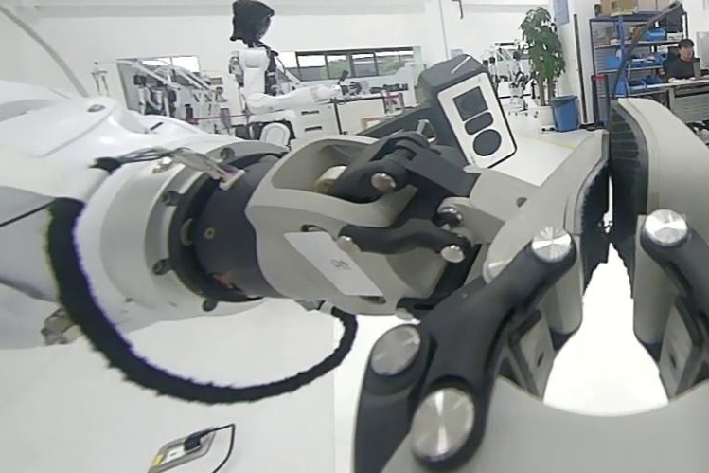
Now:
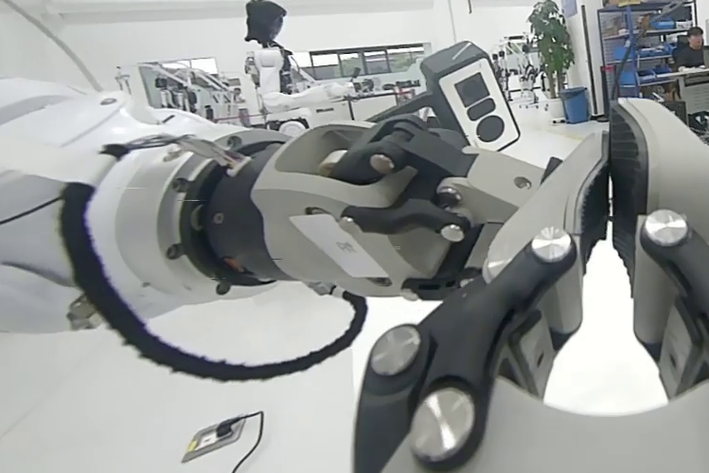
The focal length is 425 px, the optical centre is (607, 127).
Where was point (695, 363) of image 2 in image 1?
on the gripper
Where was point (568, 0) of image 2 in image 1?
[560, 8]
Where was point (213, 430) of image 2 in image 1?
[180, 444]
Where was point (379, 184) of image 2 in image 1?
[378, 202]
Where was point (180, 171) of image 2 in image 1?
[170, 183]
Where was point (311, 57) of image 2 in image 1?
[297, 57]
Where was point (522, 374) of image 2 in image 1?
on the gripper
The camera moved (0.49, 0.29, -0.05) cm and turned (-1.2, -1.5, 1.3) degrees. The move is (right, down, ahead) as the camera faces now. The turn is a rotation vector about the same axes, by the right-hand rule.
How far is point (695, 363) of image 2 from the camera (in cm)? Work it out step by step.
In image 1: it moves with the camera, so can't triangulate
Depth ≈ 7.4 cm
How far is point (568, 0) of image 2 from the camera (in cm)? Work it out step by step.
In image 1: (560, 8)
Lens distortion: small
Without the rotation = (560, 8) rotated by (1.2, 1.5, -1.3) degrees = (568, 0)
Disparity in x = 568 - 568 = 0 px, too small to triangulate
Depth ≈ 496.9 cm
